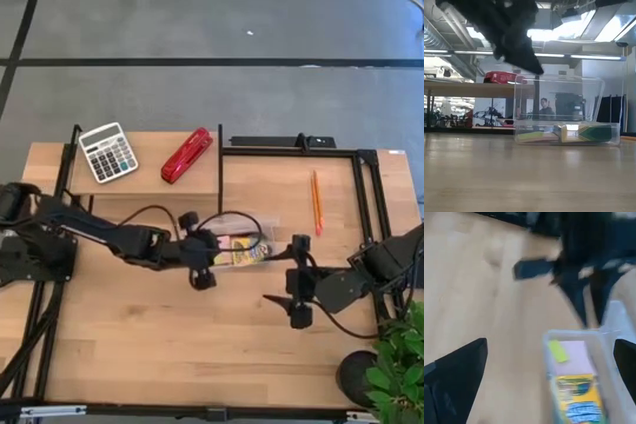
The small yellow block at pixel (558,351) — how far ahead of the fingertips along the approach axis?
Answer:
Roughly 23.2 centimeters
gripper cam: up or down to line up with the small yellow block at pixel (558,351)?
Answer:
Down
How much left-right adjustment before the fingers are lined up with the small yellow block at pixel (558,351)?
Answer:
Right: 4.3 centimeters
